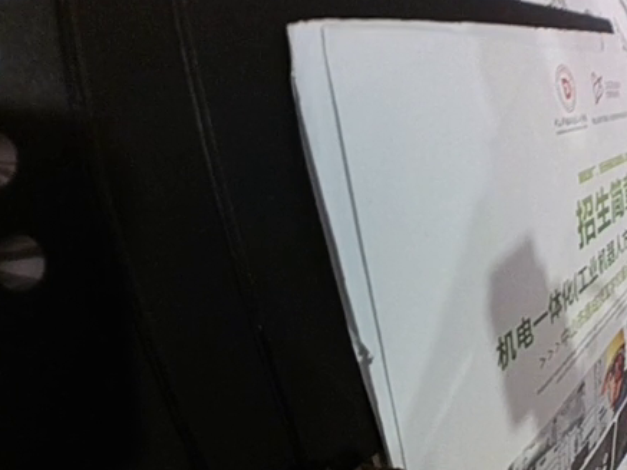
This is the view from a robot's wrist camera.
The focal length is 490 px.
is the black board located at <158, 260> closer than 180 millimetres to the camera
yes
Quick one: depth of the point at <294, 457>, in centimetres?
8.9
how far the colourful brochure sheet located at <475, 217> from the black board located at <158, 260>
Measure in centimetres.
8.4
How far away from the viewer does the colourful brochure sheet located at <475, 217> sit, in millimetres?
125
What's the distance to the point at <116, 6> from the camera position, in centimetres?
6.9
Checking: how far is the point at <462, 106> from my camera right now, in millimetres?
122
